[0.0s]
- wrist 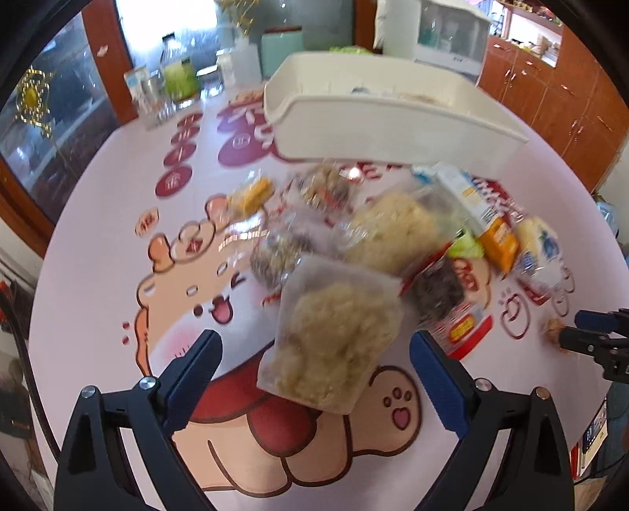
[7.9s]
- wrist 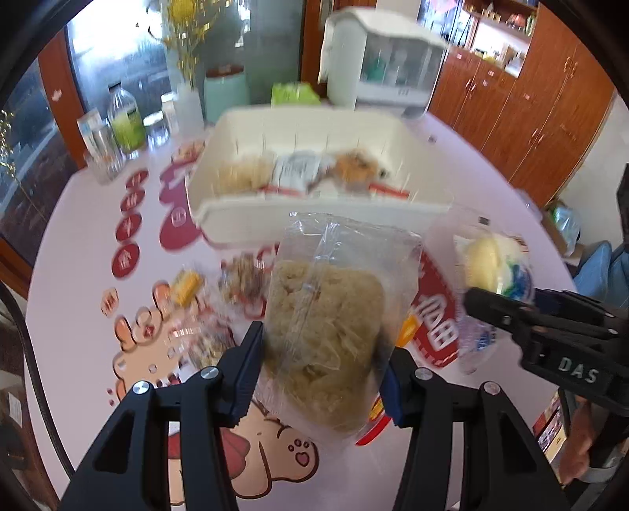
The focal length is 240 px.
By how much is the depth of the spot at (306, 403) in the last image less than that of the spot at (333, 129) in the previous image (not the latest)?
0.13 m.

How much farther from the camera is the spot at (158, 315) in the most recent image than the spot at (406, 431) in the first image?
0.12 m.

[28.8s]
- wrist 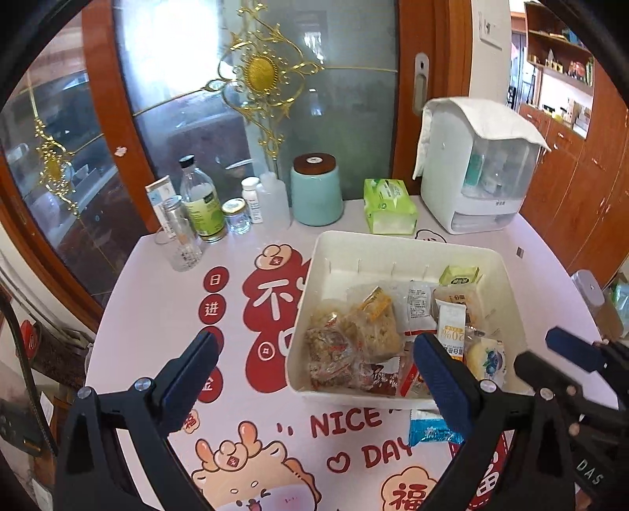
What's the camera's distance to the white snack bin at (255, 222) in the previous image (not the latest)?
About 0.26 m.

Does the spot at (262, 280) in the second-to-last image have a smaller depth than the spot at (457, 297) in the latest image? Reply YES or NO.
YES.

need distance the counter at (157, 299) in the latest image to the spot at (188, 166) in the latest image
About 0.27 m.

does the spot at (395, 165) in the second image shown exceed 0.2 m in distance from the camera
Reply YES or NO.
YES.

